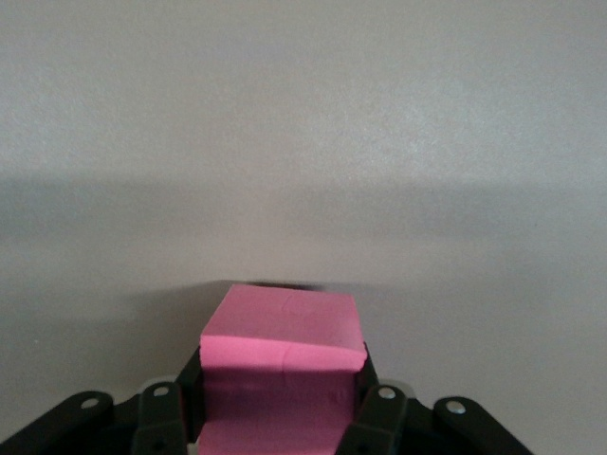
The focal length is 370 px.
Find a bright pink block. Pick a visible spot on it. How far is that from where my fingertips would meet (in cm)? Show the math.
Where the fingertips would meet: at (283, 370), depth ≈ 16.4 cm
Bright pink block: at (283, 353), depth ≈ 12.9 cm
Forward = object depth - fingertip depth = 12.9 - 16.4 = -3.5 cm
Right of the fingertips ≈ 0.2 cm
Down from the fingertips ≈ -1.9 cm
Straight-line distance = √(forward² + right² + down²) = √((-3.5)² + 0.2² + (-1.9)²) = 4.0 cm
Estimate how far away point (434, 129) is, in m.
0.202
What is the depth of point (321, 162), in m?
0.194
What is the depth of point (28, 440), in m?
0.093
